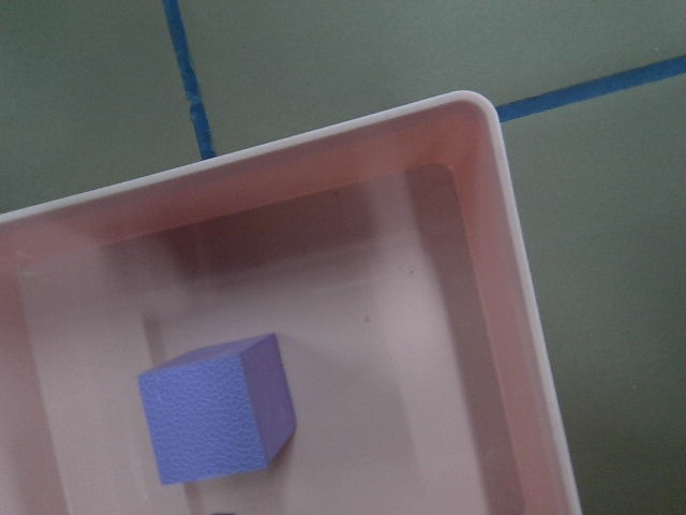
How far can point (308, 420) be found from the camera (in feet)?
1.040

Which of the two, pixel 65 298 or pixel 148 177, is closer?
pixel 148 177

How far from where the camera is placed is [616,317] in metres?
0.292

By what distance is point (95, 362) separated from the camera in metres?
0.337

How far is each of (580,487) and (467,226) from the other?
170 millimetres

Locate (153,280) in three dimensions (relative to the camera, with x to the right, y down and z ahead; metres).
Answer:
(-0.127, 0.016, 0.330)

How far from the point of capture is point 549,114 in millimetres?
295

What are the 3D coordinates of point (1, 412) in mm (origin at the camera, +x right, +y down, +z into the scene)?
(-217, 99, 313)

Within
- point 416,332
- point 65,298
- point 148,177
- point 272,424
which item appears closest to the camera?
point 148,177

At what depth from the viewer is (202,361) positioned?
262 millimetres

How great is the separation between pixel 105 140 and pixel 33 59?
79 millimetres

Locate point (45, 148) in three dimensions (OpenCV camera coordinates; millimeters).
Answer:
(-206, -74, 341)

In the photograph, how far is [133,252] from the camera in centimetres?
33.2

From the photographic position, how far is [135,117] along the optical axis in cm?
33.1

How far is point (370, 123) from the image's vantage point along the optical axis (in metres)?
0.203

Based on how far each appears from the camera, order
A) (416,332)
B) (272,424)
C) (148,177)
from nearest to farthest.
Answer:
(148,177), (272,424), (416,332)

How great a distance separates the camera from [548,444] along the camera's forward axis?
0.212 m

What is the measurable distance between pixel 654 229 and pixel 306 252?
0.680 feet

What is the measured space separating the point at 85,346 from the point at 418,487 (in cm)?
23.9

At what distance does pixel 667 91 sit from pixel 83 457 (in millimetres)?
438

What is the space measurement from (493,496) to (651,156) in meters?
0.223

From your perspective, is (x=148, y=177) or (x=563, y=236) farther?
(x=563, y=236)

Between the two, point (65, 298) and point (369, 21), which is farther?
point (65, 298)
